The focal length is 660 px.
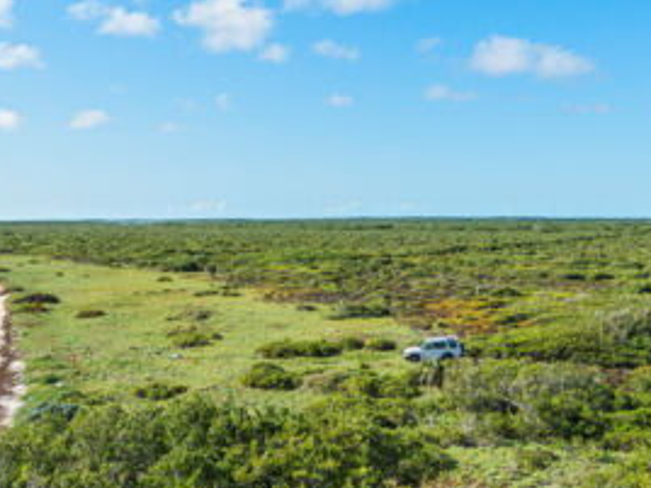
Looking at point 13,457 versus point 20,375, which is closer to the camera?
point 13,457

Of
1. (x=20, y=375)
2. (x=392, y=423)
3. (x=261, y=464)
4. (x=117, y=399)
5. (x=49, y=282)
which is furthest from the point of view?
(x=49, y=282)

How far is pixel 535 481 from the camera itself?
57.9 feet

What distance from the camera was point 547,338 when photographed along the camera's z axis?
36410 millimetres

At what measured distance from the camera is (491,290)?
62.8 m

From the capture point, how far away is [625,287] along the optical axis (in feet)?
197

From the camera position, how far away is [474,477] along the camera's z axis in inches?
722

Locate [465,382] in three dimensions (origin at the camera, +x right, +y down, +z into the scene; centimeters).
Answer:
(579, 577, 2620)

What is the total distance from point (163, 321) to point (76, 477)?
124 ft

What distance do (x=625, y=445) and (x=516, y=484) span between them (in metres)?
5.26

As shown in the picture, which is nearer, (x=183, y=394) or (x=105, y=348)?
(x=183, y=394)

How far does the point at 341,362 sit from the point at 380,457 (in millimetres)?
19615

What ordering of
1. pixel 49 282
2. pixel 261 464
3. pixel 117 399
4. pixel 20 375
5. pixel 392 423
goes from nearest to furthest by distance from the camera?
pixel 261 464 < pixel 392 423 < pixel 117 399 < pixel 20 375 < pixel 49 282

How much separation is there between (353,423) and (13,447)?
7556 millimetres

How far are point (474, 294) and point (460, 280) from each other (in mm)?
11941

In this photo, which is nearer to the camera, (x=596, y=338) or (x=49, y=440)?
(x=49, y=440)

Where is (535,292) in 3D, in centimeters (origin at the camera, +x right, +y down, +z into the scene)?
(2017, 468, 6020)

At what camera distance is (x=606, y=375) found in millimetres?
29977

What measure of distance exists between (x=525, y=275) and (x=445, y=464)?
2352 inches

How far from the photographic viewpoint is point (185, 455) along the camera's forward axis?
47.5 ft

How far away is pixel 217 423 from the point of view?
16.0 m

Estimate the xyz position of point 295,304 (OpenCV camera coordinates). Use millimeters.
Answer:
(-2216, 5484, 58438)

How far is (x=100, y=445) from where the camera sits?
1528 cm
